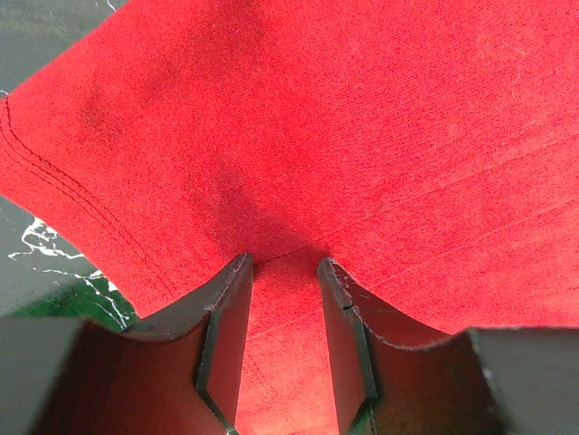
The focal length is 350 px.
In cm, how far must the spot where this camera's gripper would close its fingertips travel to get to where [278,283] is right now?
1.0

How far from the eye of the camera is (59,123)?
12.4 centimetres

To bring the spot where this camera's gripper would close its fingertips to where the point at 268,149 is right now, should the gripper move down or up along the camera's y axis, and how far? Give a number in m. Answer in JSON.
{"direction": "up", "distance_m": 0.045}

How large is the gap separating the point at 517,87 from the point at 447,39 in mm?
28

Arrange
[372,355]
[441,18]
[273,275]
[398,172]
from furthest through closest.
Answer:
[273,275] > [398,172] > [441,18] > [372,355]

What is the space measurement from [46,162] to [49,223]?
2.7 centimetres

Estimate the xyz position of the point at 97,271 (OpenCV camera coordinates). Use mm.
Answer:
(-91, 24, 165)

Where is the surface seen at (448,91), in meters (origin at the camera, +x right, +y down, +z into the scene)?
(0.052, -0.043, 0.116)

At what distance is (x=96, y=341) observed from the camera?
0.124ft

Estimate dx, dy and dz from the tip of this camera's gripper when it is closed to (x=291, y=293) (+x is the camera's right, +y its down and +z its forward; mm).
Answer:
(2, 13, 7)

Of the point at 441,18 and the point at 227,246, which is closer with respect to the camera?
the point at 441,18

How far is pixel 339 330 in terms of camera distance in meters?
0.102

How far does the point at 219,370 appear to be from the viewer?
0.280 ft

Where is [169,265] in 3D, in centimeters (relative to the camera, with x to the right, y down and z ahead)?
(-5.2, 1.9, 15.1)

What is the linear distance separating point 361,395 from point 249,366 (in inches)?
4.71

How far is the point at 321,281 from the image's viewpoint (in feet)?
0.452

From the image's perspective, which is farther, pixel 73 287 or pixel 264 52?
pixel 73 287

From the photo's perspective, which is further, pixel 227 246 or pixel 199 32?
pixel 227 246

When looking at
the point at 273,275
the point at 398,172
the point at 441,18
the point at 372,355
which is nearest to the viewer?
the point at 372,355

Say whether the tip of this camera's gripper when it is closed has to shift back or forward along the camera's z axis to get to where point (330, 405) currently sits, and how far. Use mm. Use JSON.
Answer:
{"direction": "forward", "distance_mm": 42}

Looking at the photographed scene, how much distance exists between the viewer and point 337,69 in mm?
115

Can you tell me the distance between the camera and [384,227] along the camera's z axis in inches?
5.51

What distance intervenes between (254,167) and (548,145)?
104 millimetres

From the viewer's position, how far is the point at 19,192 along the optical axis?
136mm

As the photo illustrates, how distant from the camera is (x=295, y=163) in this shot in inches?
5.10

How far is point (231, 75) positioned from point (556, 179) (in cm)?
12.1

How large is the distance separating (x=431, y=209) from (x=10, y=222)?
0.181 meters
